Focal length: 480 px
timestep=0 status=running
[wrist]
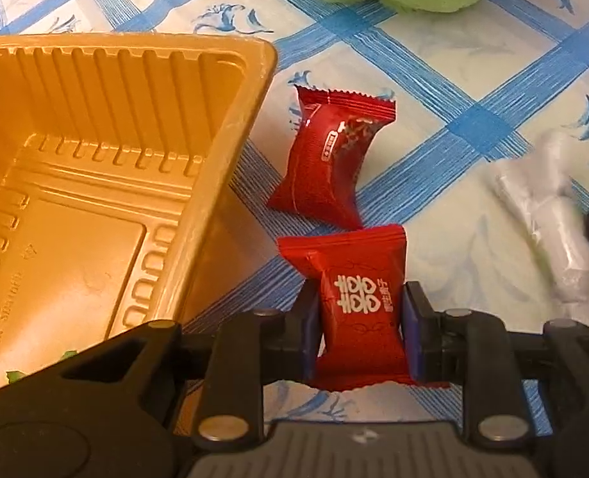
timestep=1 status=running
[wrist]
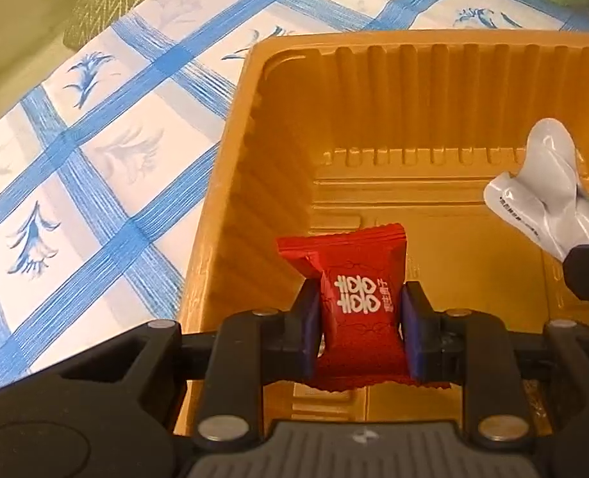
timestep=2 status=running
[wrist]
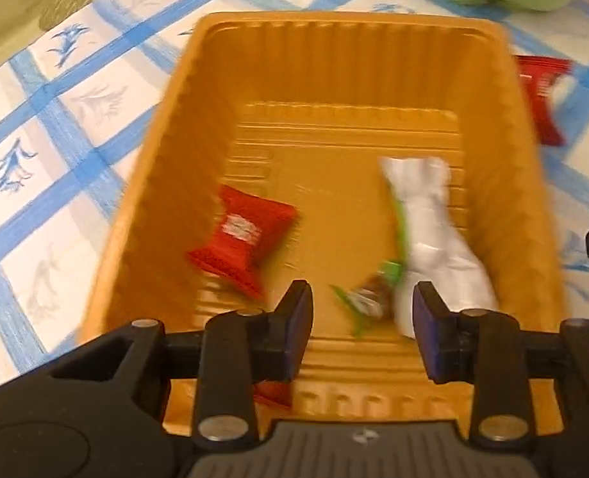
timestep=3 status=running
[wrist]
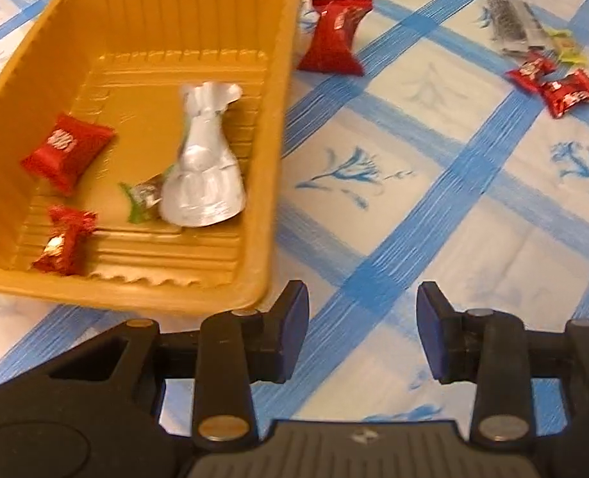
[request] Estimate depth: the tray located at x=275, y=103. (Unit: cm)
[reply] 24.8
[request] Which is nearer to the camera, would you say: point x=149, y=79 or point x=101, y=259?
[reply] point x=101, y=259
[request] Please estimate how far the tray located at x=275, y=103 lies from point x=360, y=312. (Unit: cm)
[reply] 12.1
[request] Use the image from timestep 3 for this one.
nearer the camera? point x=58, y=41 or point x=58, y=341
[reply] point x=58, y=341
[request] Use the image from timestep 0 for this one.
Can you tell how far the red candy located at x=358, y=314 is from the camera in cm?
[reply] 13.9
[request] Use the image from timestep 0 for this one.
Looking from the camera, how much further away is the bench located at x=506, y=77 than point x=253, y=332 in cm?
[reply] 15.3
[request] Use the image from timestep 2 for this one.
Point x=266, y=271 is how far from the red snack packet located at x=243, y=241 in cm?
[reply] 3.0
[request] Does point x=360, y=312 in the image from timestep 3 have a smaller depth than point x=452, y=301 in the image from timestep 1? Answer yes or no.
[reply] no
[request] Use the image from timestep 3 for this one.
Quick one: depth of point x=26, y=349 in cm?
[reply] 25.1
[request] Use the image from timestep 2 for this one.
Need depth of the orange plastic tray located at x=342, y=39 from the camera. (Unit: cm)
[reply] 29.6
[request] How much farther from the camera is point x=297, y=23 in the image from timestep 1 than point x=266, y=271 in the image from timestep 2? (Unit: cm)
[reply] 6.1
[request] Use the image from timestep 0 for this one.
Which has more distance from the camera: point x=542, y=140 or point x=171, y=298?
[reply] point x=542, y=140
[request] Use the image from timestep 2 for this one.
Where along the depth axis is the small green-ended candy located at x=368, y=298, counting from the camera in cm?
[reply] 24.4
